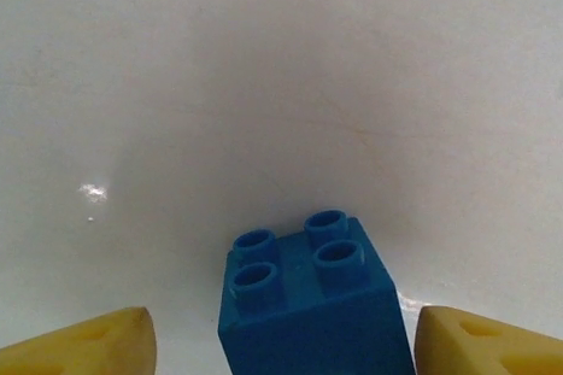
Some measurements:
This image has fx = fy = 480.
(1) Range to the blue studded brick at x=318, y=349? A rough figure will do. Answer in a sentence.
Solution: The camera's distance to the blue studded brick at x=318, y=349 comes out to 8 cm.
